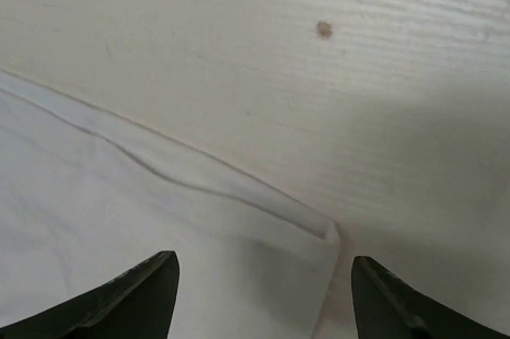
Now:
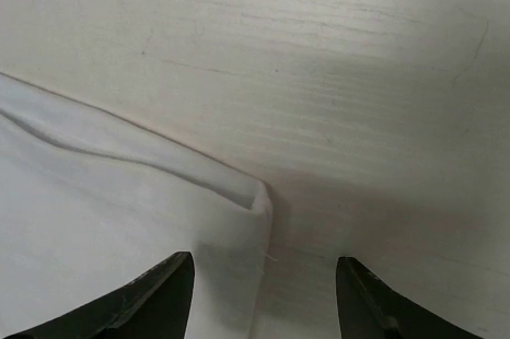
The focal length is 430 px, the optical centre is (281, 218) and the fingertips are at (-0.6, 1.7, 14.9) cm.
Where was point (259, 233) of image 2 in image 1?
[327, 260]
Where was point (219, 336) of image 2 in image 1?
out of view
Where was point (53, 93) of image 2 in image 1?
[168, 138]
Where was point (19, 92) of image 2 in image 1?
[140, 135]
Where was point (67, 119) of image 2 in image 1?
[176, 159]
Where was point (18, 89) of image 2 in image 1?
[140, 133]
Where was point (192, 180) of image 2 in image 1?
[275, 215]
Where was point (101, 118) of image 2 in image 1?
[204, 160]
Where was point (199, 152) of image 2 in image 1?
[284, 193]
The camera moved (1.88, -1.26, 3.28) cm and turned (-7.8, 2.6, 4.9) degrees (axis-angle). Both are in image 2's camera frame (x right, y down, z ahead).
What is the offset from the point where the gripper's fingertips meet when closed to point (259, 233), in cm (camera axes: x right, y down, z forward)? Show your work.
Same point in image 1: (327, 260)
Lens distortion: small
Without the rotation = (327, 260) rotated by (7.8, -2.6, -4.9) degrees = (308, 198)
Parallax in x = 308 - 259 = 49 px
Pixels from centre = 308 - 281 = 27 px
Depth = (focal length * move right - pixels from centre * move ahead) / parallax = (430 * 1.88 - 27 * 3.28) / 49 = (808.4 - 88.56) / 49 = 719.84 / 49 = 14.7 cm
Right of the camera = (x - centre x) * depth / focal length = (259 - 281) * 14.7 / 430 = -0.8 cm
Down from the camera = (y - centre y) * depth / focal length = (233 - 218) * 14.7 / 430 = 0.5 cm
From the fingertips = (right, down, depth) - fingertips = (-0.8, 0.5, 14.7) - (-0.6, 1.7, 14.9) = (-0.2, -1.2, -0.2) cm
Between the fingers? maybe
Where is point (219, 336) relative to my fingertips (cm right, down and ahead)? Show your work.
Same point in image 1: out of view, so can't triangulate
Depth by eye ~ 18.2 cm
Right of the camera = (x - centre x) * depth / focal length = (219 - 281) * 18.2 / 430 = -2.6 cm
Down from the camera = (y - centre y) * depth / focal length = (336 - 218) * 18.2 / 430 = 5.0 cm
From the fingertips = (right, down, depth) - fingertips = (-2.6, 5.0, 18.2) - (-0.6, 1.7, 14.9) = (-2.0, 3.3, 3.3) cm
Between the fingers? no
